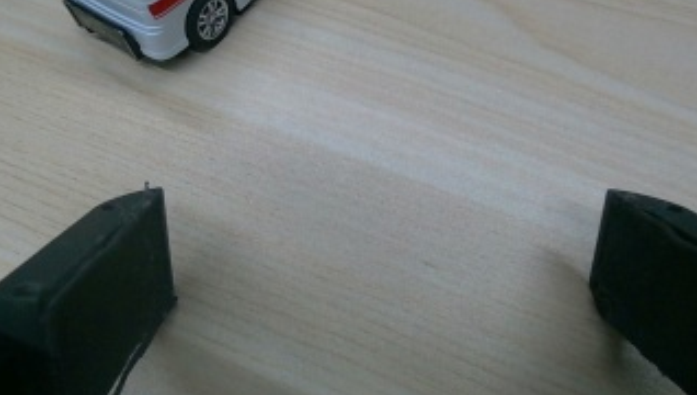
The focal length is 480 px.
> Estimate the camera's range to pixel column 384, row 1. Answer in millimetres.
137 millimetres.
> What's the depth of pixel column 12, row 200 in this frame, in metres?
0.108 metres.
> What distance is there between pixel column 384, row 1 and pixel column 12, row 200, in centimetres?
11.0 centimetres.
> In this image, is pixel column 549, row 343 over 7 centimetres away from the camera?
Yes.
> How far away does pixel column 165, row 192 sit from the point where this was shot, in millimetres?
109 millimetres.
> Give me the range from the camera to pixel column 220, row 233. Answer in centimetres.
10.5 centimetres.
